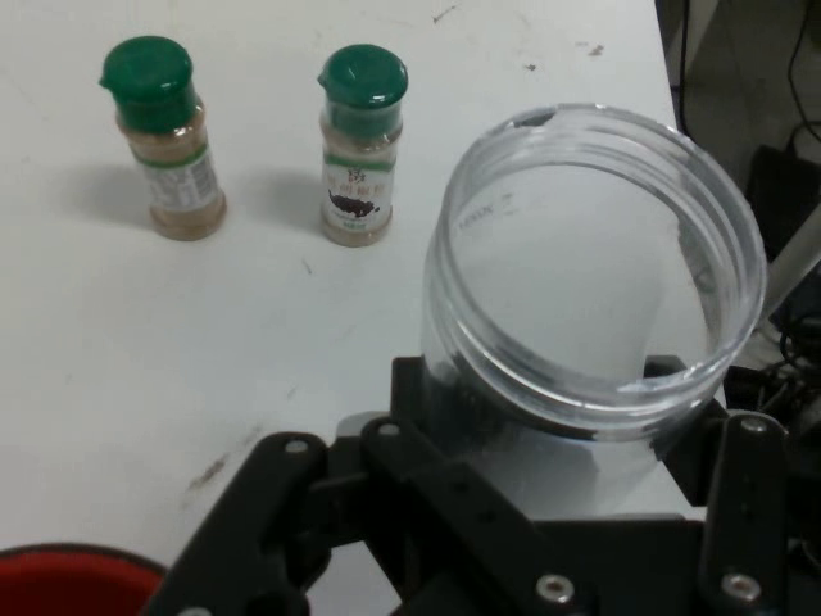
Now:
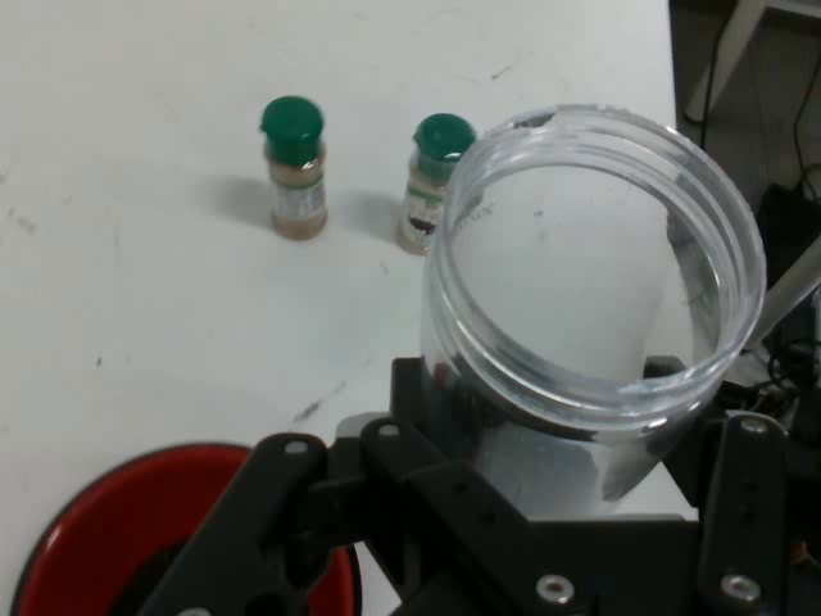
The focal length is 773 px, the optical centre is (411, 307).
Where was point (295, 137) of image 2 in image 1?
[152, 90]
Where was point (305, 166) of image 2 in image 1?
[176, 132]
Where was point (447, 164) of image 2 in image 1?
[371, 112]
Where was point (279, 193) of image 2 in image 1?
[148, 176]
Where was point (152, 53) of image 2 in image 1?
out of view
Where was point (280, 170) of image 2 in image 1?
[141, 141]
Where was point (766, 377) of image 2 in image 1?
[778, 357]
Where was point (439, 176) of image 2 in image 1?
[363, 131]
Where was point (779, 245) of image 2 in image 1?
[777, 214]
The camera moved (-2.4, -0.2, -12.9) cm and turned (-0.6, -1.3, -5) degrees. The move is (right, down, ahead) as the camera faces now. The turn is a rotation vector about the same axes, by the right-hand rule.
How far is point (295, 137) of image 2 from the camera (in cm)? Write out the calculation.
In image 1: (152, 90)
Lens distortion: small
With the camera's turn undone = (152, 90) rotated by (0.6, 1.3, 5) degrees = (191, 62)
Parallax in x = 191 - 295 = -104 px
Pixels from centre = 191 - 411 = -220 px
Depth = (focal length · move right - pixels from centre · move ahead) / parallax = (773 · (-2.4) - (-220) · (-12.9)) / (-104) = (-1855.2 - 2838) / (-104) = -4693.2 / (-104) = 45.1 cm
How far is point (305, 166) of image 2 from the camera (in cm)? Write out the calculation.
In image 1: (176, 132)
Lens distortion: small
With the camera's turn undone = (176, 132) rotated by (0.6, 1.3, 5) degrees = (211, 106)
Parallax in x = 211 - 305 = -94 px
Pixels from centre = 211 - 411 = -200 px
Depth = (focal length · move right - pixels from centre · move ahead) / parallax = (773 · (-2.4) - (-200) · (-12.9)) / (-94) = (-1855.2 - 2580) / (-94) = -4435.2 / (-94) = 47.2 cm
